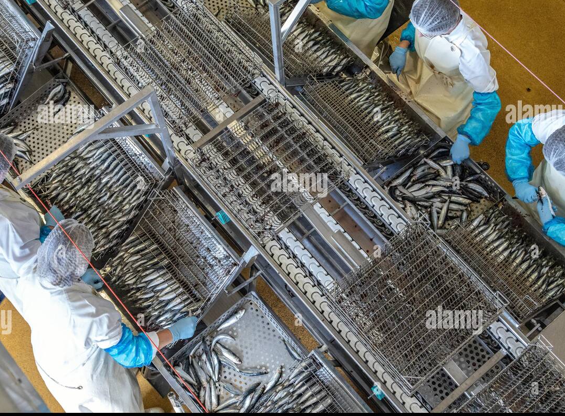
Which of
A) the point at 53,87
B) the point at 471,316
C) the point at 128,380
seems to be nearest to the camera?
the point at 471,316

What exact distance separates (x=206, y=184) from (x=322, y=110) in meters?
1.23

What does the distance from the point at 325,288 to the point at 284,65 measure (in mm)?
1848

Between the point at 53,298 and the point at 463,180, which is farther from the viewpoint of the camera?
the point at 463,180

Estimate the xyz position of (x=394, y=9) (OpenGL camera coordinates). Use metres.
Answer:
(1.00, 1.76, -4.99)

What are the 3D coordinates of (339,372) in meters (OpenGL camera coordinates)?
(0.37, -1.07, -3.67)

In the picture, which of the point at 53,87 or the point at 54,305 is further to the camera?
the point at 53,87

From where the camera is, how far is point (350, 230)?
12.4ft

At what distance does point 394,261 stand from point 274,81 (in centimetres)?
146

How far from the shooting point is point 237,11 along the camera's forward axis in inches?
182

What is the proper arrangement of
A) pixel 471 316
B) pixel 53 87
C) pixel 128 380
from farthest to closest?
pixel 53 87, pixel 128 380, pixel 471 316

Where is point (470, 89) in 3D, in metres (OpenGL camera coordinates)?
(1.53, 0.96, -4.56)

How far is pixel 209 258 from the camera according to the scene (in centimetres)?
382

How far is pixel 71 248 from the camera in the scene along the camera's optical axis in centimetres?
341

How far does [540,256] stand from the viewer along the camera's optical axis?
4.01m

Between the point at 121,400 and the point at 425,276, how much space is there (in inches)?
86.6

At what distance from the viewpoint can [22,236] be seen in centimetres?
383

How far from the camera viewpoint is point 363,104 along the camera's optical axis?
4.40m

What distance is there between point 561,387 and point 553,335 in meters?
0.45

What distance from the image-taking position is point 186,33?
3.88 m

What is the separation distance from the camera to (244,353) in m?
3.99

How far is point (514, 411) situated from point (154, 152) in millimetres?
2928

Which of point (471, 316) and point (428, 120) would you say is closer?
point (471, 316)
